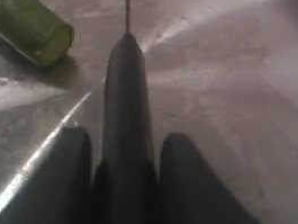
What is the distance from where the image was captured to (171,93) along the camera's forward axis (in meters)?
0.25

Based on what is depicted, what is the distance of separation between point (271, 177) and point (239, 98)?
0.04 meters

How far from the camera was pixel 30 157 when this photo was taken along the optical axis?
0.23 metres

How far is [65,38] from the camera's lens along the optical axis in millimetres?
255

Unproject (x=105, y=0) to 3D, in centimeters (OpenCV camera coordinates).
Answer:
(-2.3, -5.9, 28.8)

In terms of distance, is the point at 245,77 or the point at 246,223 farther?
the point at 245,77

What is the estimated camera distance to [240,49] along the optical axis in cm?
26.8

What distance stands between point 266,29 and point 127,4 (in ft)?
0.24

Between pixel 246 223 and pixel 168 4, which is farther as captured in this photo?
pixel 168 4

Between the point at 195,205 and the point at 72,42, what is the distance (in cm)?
18.9

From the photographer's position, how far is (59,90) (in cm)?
25.1

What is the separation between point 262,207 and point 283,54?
0.267 ft

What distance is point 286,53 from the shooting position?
10.50 inches

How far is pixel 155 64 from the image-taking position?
26.2cm

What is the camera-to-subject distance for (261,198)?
0.725ft

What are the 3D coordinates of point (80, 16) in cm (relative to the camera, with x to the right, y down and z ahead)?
(-3.5, -4.9, 28.1)
